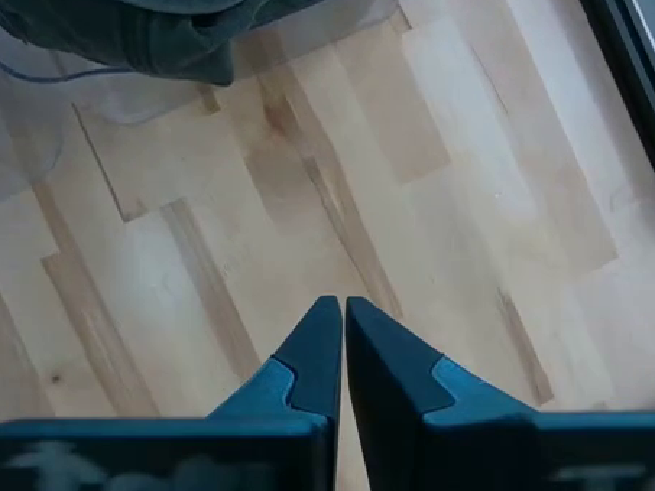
Along the camera's viewing axis, the dark hat at pixel x=136, y=26 is 0.176 meters out.
Out of point x=182, y=12 and point x=31, y=233, closest to the camera is point x=182, y=12.
The camera sees point x=380, y=483 at a depth of 0.081 meters.
Point x=527, y=397 sits 0.329 meters from the camera.
A straight line from the dark hat at pixel x=136, y=26 to point x=182, y=12 would be 0.019 meters long.
The estimated depth of point x=266, y=84 from the camera is 0.315 meters.
